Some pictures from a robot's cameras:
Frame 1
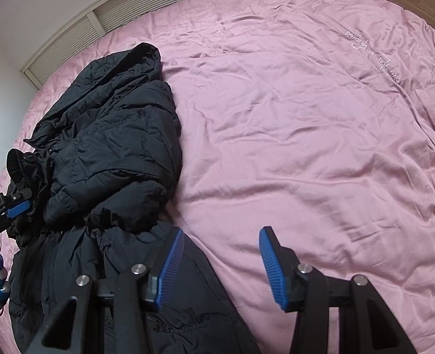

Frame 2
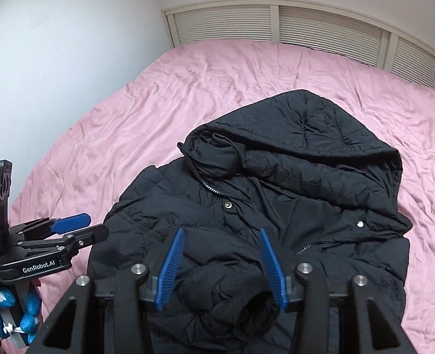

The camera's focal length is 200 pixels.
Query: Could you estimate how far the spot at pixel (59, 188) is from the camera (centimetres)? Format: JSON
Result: {"result_cm": 41.4}
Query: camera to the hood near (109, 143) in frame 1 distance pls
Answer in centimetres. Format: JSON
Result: {"result_cm": 25.4}
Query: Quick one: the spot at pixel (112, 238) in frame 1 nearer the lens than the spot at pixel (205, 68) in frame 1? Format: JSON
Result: {"result": true}
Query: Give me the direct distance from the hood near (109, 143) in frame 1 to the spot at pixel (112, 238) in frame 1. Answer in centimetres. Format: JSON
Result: {"result_cm": 13.4}
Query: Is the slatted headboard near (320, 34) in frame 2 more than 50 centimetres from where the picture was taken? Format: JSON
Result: {"result": true}
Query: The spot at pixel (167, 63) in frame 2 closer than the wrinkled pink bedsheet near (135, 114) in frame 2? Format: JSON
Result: {"result": false}
